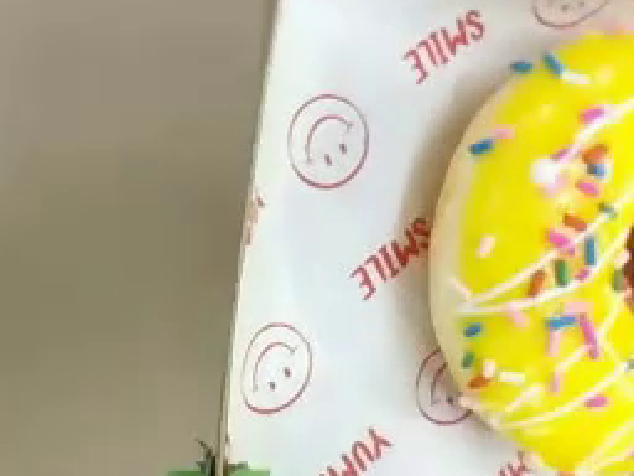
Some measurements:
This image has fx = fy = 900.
What distance separates the point at 189,452 from the camera? Report lengths in inches. Number only.
Answer: 17.0
From where the camera stands, is the point at 130,199 or the point at 536,117 closer?
Answer: point at 536,117
how far away is the point at 536,142 from the camera in this shot
Report lengths in inches. Number only.
Answer: 6.7
What distance separates the point at 209,251 from the point at 186,137? Report lengths in inches. Number only.
Answer: 2.2
How much distance separates the camera from the point at 85,345? Report lengths in inches. Number only.
Answer: 16.1
Length of the straight line joining the point at 130,199 and the point at 189,452? Report lengths in inches. Number only.
Answer: 5.0
depth of the point at 209,251
Report lengths in inches. Number only.
Answer: 17.0
